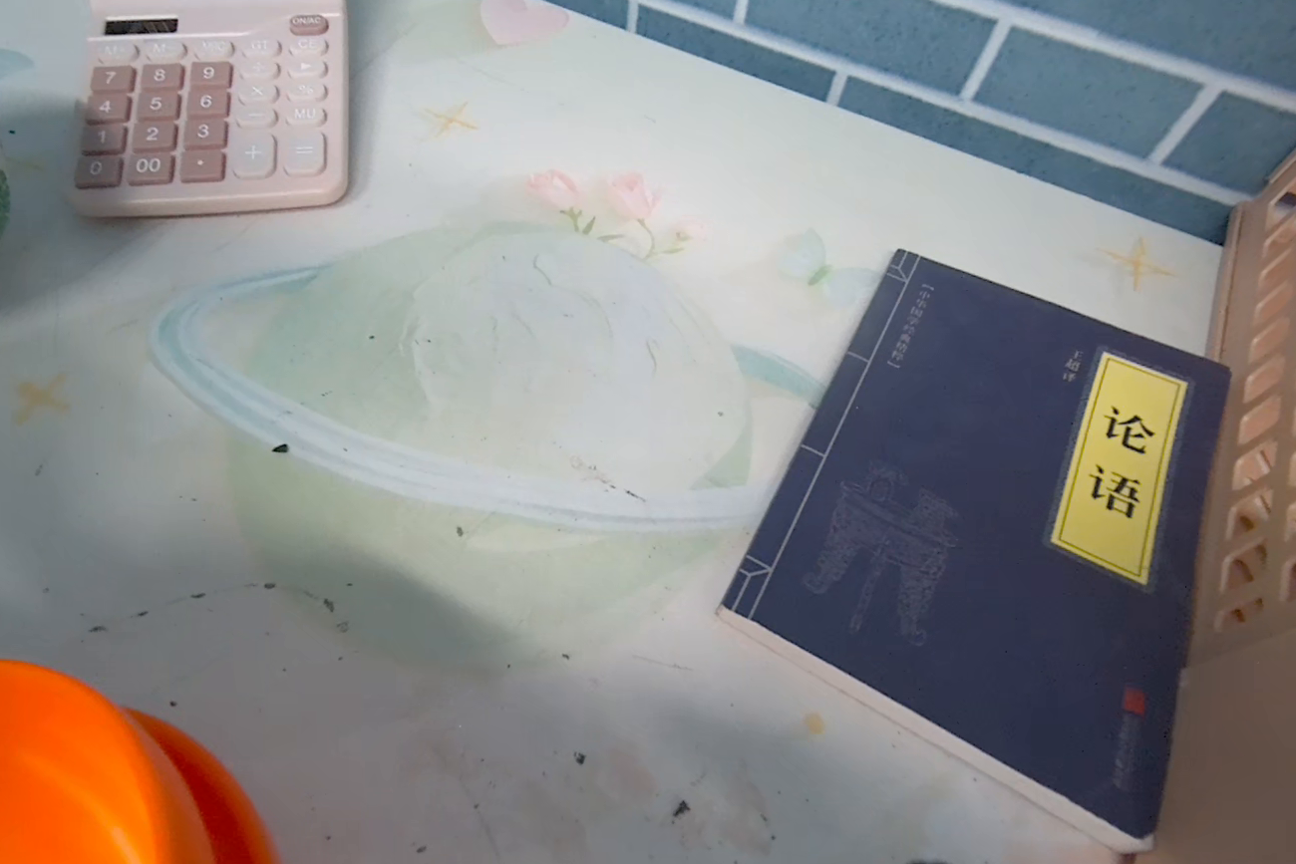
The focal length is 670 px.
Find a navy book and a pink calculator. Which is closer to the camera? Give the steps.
Navy book: pixel (967, 565), depth ~ 22.6 cm
Pink calculator: pixel (216, 30), depth ~ 31.9 cm
Comparison: 22.6 < 31.9
Closer to the camera: navy book
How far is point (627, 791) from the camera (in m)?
0.197
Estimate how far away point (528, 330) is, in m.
0.277
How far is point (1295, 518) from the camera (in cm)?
20.0
